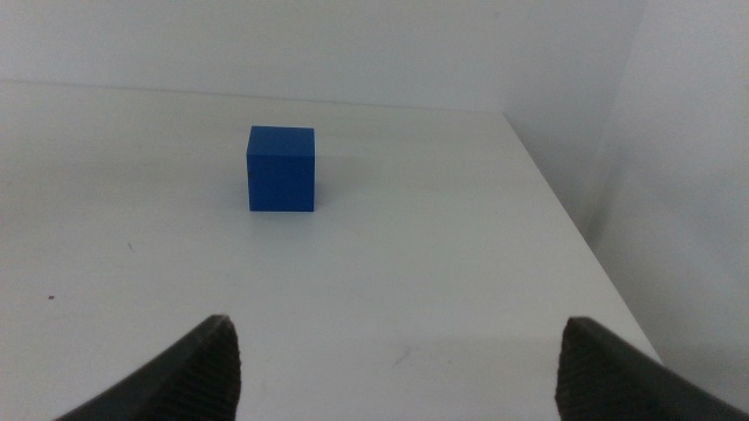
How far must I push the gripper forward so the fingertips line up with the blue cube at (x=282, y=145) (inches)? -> Approximately 12.3 inches
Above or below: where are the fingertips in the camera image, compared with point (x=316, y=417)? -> Above
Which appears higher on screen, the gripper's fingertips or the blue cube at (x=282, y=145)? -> The blue cube at (x=282, y=145)
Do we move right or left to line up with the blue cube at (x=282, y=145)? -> Left
